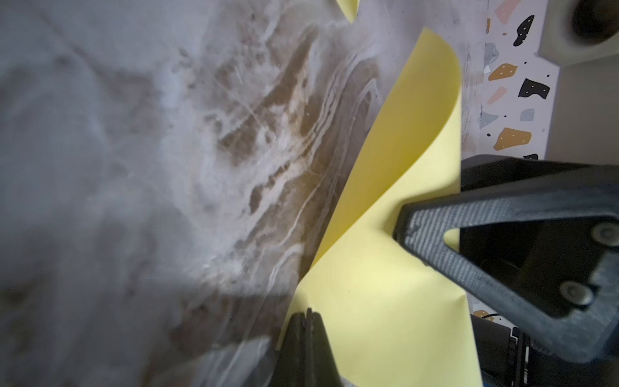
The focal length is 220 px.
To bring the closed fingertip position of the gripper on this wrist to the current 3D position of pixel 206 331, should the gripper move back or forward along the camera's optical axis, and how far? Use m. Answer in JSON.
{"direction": "back", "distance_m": 0.035}

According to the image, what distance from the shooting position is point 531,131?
20.00 inches

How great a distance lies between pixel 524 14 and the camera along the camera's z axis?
463 mm

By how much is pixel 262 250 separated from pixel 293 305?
28 millimetres

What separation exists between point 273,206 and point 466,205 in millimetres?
64

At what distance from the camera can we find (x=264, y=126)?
0.068 meters

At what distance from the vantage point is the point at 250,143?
6.5cm

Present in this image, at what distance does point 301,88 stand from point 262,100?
0.018m

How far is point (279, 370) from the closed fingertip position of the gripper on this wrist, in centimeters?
3.2

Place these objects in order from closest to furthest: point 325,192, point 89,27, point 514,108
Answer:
point 89,27
point 325,192
point 514,108

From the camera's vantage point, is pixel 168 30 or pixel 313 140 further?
pixel 313 140

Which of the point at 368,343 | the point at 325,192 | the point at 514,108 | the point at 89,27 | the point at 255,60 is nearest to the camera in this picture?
the point at 89,27

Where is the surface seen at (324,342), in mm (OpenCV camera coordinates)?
(7, 46, 75)

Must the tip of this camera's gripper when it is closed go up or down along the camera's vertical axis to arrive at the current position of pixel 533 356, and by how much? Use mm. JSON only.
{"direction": "down", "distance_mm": 95}

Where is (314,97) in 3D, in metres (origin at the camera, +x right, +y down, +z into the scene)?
(0.003, -0.036, 0.081)

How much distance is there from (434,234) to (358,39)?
83 millimetres

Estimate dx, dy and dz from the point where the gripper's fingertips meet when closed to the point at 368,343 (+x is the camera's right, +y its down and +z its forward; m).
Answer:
(0.032, 0.017, 0.014)

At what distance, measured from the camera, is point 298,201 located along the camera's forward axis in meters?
0.079

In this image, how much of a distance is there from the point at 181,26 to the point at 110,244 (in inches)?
1.89

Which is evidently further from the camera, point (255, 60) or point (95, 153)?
point (255, 60)

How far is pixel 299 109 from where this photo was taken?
0.076 meters

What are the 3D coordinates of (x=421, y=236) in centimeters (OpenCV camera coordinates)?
(4.3, 1.2, 8.1)

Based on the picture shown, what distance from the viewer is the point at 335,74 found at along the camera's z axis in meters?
0.087

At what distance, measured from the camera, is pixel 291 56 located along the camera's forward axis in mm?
72

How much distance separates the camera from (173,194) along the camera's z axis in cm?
5.2

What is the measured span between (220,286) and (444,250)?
7.6cm

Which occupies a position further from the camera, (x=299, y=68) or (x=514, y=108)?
(x=514, y=108)
